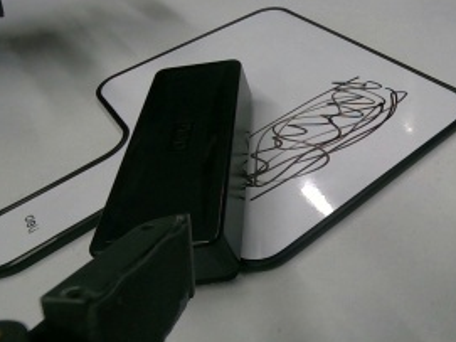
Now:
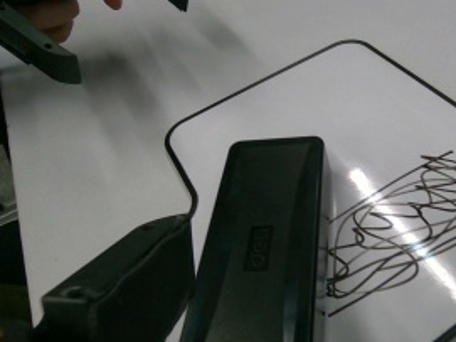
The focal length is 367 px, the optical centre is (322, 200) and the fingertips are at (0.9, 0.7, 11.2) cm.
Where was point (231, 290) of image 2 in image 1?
[154, 166]
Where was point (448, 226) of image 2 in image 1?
[354, 127]
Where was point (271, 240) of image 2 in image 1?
[191, 131]
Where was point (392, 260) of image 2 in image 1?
[307, 155]
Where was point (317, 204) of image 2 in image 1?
[233, 103]
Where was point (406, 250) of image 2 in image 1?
[318, 147]
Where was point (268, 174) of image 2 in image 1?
[190, 87]
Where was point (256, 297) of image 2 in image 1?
[176, 168]
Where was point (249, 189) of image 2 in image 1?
[172, 99]
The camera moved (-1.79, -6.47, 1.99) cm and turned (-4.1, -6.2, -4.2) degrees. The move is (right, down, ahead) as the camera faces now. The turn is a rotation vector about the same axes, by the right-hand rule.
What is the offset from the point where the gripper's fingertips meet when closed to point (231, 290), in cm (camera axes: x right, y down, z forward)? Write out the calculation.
In image 1: (154, 166)
Lens distortion: small
Corrected for the turn = (154, 166) rotated by (4.1, 6.2, 4.2) degrees = (202, 131)
Disparity in y = 131 − 290 = -159 px
Pixels from centre = 131 − 200 = -69 px
Depth = (focal length × move down − pixels from centre × move ahead) ÷ disparity = (367 × (-6.47) − (-69) × 1.99) ÷ (-159) = (-2374.49 − (-137.31)) ÷ (-159) = -2237.18 ÷ (-159) = 14.1 cm
Right of the camera = (x − centre x) × depth ÷ focal length = (231 − 322) × 14.1 ÷ 367 = -3.5 cm
Down from the camera = (y − centre y) × depth ÷ focal length = (290 − 200) × 14.1 ÷ 367 = 3.5 cm
Offset = (right, down, depth) − fingertips = (-3.5, 3.5, 14.1) − (0.9, 0.7, 11.2) = (-4.4, 2.8, 2.9) cm
If I closed now, would that point be between the fingertips? no
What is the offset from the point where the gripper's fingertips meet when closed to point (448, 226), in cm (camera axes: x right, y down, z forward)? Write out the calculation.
In image 1: (354, 127)
Lens distortion: small
Corrected for the turn = (354, 127) rotated by (4.1, 6.2, 4.2) degrees = (402, 102)
Disparity in y = 102 − 226 = -124 px
Pixels from centre = 102 − 200 = -98 px
Depth = (focal length × move down − pixels from centre × move ahead) ÷ disparity = (367 × (-6.47) − (-98) × 1.99) ÷ (-124) = (-2374.49 − (-195.02)) ÷ (-124) = -2179.47 ÷ (-124) = 17.6 cm
Right of the camera = (x − centre x) × depth ÷ focal length = (448 − 322) × 17.6 ÷ 367 = 6.0 cm
Down from the camera = (y − centre y) × depth ÷ focal length = (226 − 200) × 17.6 ÷ 367 = 1.2 cm
Offset = (right, down, depth) − fingertips = (6.0, 1.2, 17.6) − (0.9, 0.7, 11.2) = (5.1, 0.5, 6.4) cm
If I closed now, would that point be between the fingertips? no
